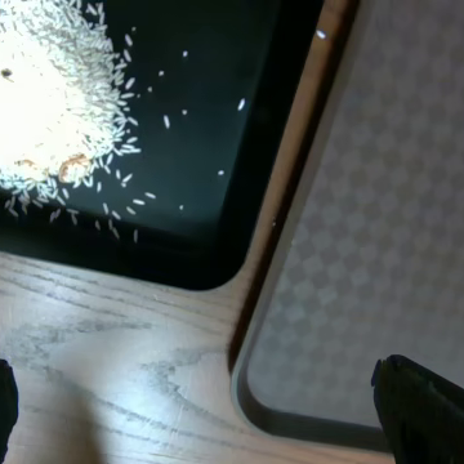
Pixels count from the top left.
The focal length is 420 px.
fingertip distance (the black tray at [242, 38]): 203 millimeters
